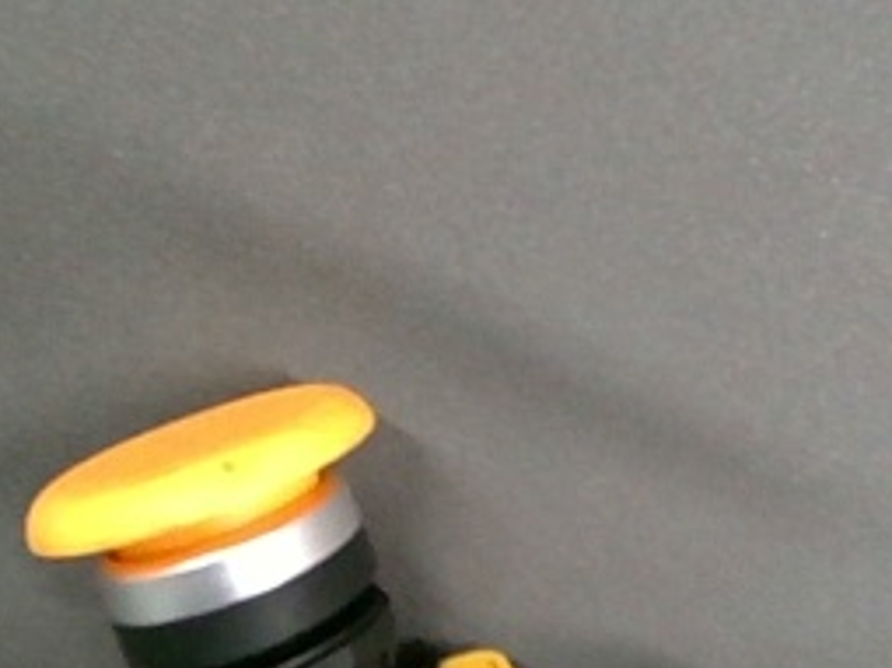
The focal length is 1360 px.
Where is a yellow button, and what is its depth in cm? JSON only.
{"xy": [166, 494], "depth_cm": 14.1}
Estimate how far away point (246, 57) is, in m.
0.166
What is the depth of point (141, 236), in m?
0.167
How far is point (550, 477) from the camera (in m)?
0.173
